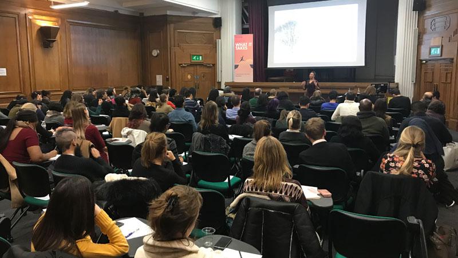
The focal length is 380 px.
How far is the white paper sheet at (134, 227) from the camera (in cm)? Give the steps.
Opposite edges: (121, 231), (148, 225)
Real span ≈ 18.2 cm
Span in pixels = √((148 − 121)² + (231 − 225)²) = 28 px
Distance from the camera = focal length × real span / span in pixels = 380 × 18.2 / 28 = 247.0 cm
